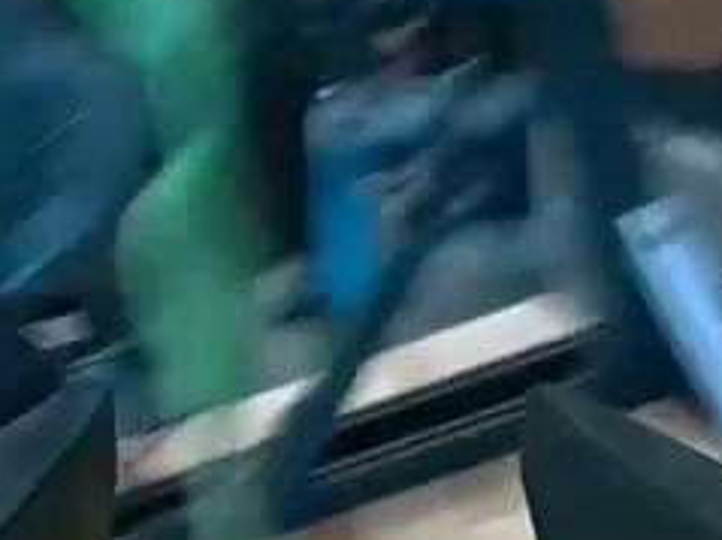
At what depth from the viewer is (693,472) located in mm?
86

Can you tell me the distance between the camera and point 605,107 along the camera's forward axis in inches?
19.91

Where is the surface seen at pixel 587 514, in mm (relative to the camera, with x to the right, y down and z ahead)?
(21, 23, 93)

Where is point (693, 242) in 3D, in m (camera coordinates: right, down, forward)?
(0.167, -0.014, 0.522)

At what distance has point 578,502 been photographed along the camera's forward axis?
95mm

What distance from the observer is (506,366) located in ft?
2.031

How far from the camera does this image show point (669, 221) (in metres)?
0.524

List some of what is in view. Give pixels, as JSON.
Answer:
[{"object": "blurred green leaf", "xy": [191, 101]}]

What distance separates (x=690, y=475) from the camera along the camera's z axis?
0.279 feet

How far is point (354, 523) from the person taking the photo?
0.535 metres

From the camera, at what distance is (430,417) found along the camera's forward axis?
584mm
